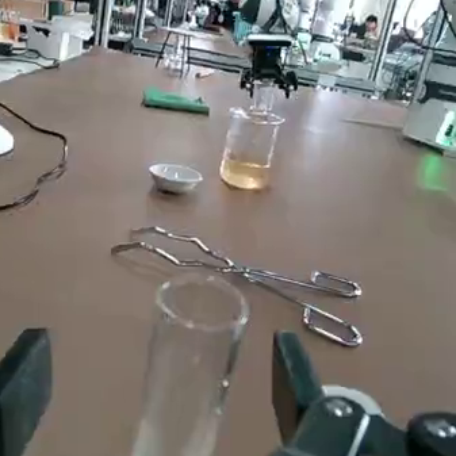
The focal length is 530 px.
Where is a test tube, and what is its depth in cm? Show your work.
Location: (203, 313)
Opposite edges: (145, 381), (224, 395)
Size in the image = √((224 - 145)² + (395 - 381)²) = 80 px
Physical size ≈ 1.7 cm
Depth = focal length · physical size / size in the image = 530 · 1.7 / 80 = 11.3 cm
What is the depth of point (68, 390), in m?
0.316
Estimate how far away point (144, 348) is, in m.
0.365
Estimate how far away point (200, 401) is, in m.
0.108
